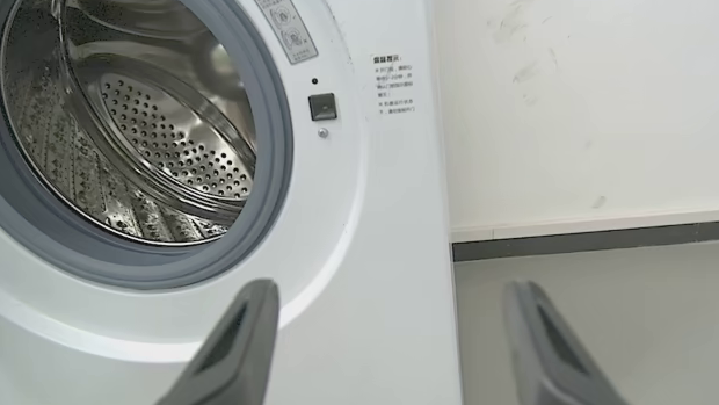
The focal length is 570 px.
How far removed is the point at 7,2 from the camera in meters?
0.55

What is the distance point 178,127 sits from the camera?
939mm

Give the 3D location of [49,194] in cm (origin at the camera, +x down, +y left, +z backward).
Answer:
(-0.9, 34.7, -65.1)

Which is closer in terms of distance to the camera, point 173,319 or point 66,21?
point 173,319

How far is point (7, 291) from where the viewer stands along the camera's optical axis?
24.81 inches

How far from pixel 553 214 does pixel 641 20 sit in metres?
0.38

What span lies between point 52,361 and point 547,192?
89.4cm

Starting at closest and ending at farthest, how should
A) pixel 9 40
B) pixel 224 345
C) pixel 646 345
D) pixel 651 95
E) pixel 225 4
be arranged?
pixel 224 345
pixel 225 4
pixel 9 40
pixel 646 345
pixel 651 95

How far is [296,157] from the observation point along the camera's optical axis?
53.0cm

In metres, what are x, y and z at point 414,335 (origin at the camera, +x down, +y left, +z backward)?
(0.135, -0.055, -0.569)

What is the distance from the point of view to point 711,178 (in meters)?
1.08

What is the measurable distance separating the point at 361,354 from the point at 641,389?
0.47 m

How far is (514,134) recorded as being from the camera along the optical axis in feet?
3.59

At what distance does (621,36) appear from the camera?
3.302 feet

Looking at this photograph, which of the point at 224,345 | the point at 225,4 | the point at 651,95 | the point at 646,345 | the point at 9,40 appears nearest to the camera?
the point at 224,345

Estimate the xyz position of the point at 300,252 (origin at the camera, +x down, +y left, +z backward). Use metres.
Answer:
(0.049, 0.059, -0.565)

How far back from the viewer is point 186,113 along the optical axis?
0.93m

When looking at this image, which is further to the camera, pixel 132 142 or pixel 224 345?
pixel 132 142

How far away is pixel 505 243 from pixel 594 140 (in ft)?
0.86

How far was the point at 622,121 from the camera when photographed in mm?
1059

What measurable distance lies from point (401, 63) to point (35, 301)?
18.81 inches

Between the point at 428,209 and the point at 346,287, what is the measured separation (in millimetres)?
115

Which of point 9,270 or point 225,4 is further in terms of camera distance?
point 9,270
